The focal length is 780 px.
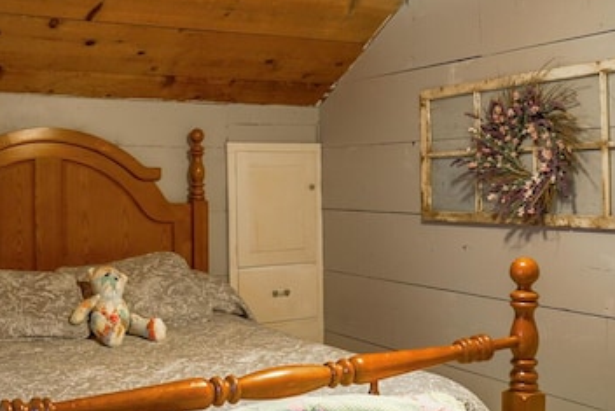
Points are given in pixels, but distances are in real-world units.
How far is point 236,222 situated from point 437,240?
1.07 m

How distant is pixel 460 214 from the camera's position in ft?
11.4

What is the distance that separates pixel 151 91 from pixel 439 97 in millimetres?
1388

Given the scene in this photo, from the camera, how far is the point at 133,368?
250 centimetres

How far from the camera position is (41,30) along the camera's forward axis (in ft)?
10.6

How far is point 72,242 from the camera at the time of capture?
3.61m

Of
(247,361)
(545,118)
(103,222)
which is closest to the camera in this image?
(247,361)

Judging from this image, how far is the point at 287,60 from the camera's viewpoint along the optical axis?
3935mm

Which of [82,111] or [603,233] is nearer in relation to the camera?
[603,233]

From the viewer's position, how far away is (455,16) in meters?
3.51

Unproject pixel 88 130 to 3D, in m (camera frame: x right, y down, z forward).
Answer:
(-1.07, -0.36, 3.72)

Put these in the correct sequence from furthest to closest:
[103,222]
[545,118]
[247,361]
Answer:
[103,222] → [545,118] → [247,361]

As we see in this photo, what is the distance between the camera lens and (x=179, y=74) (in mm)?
3768

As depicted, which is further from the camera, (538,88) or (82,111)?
(82,111)

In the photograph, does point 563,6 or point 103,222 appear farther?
point 103,222

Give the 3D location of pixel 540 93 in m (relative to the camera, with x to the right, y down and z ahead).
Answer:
(0.89, -0.43, 3.11)

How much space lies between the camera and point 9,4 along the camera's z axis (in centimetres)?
303

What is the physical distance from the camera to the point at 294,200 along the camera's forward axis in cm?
428

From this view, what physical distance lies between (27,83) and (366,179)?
5.69ft

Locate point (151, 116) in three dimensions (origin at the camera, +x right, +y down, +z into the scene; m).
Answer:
(-0.79, -0.45, 3.89)

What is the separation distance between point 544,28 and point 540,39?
42 millimetres

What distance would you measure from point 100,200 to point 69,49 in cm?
73

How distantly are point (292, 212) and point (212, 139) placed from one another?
600 millimetres
